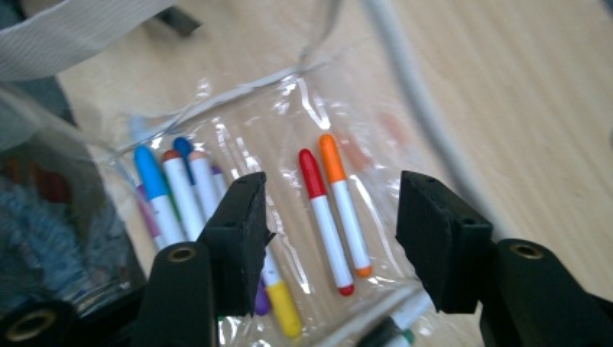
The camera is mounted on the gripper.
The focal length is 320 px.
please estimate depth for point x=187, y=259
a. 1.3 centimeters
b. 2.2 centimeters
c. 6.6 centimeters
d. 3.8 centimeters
c
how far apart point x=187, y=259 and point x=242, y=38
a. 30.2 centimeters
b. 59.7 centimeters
a
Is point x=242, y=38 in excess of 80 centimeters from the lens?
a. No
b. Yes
a
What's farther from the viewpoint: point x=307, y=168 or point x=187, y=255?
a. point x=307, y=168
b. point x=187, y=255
a
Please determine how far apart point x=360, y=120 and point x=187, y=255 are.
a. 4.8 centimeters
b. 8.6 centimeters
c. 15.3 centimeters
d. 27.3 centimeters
d
